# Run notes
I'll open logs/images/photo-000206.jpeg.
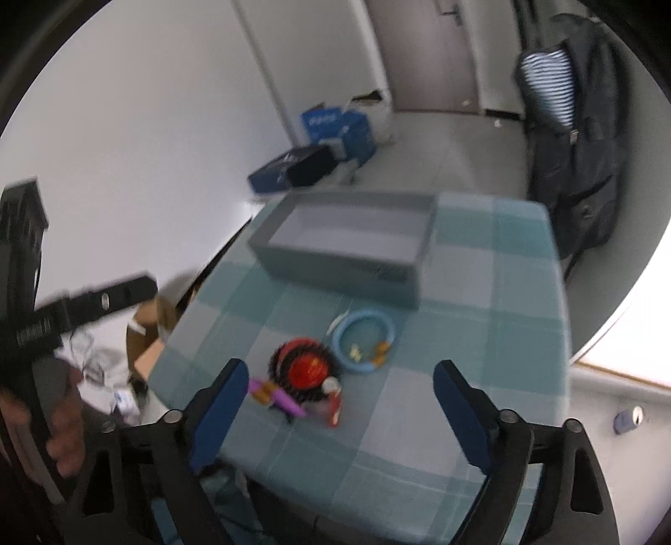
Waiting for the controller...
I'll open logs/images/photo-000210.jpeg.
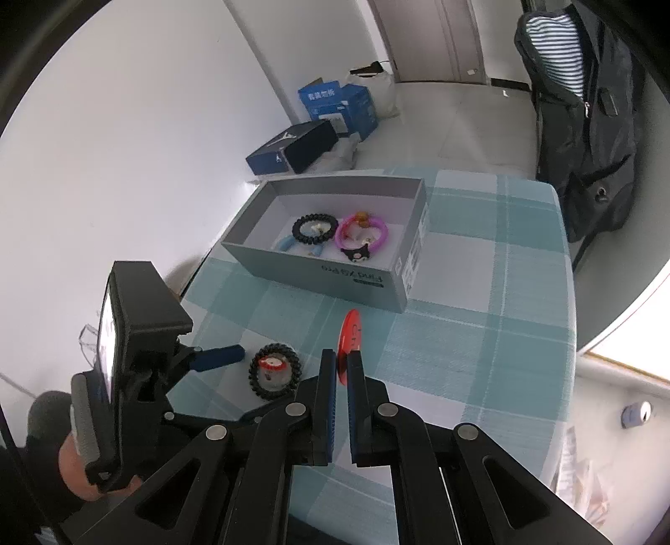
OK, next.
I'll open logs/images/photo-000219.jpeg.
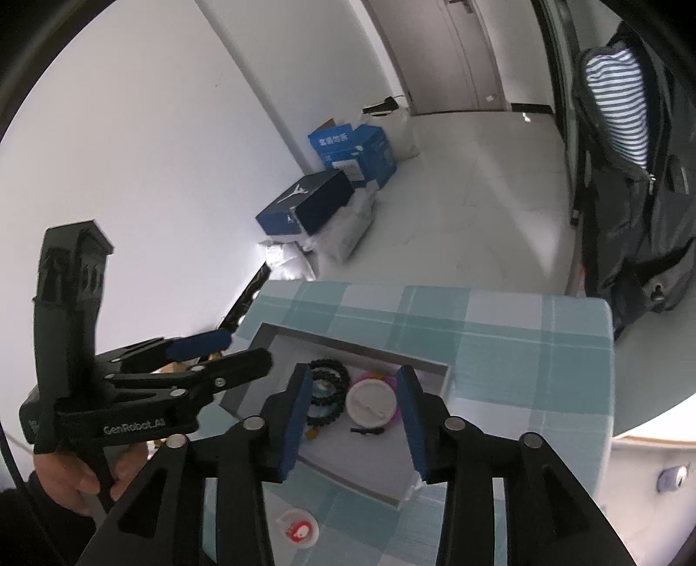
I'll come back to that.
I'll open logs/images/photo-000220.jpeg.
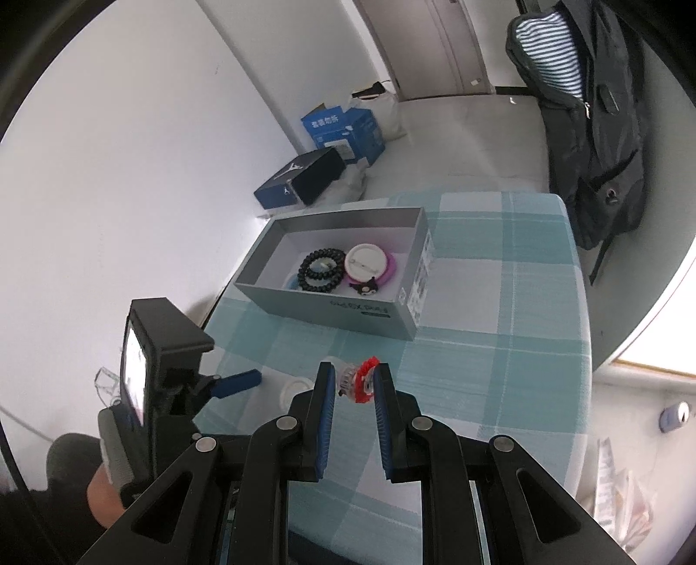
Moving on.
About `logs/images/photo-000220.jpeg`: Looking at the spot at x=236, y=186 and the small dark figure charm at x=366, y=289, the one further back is the spot at x=236, y=186.
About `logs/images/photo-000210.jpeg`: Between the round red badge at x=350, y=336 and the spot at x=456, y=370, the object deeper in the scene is the spot at x=456, y=370.
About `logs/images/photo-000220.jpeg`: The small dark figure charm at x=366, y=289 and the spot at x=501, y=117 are 1.727 meters apart.
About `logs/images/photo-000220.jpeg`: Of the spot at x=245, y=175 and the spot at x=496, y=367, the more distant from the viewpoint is the spot at x=245, y=175.
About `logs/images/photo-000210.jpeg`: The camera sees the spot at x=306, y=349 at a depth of 0.220 meters.
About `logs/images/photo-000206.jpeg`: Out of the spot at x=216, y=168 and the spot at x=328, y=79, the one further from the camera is the spot at x=328, y=79.
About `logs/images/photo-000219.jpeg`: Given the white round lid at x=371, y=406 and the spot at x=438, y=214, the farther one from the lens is the spot at x=438, y=214.
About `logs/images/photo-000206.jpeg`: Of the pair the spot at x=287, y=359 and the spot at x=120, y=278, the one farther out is the spot at x=120, y=278.
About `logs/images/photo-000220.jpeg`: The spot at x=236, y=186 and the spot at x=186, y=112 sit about 0.417 meters from each other.
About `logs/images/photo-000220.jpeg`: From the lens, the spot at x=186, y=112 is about 0.702 meters away.
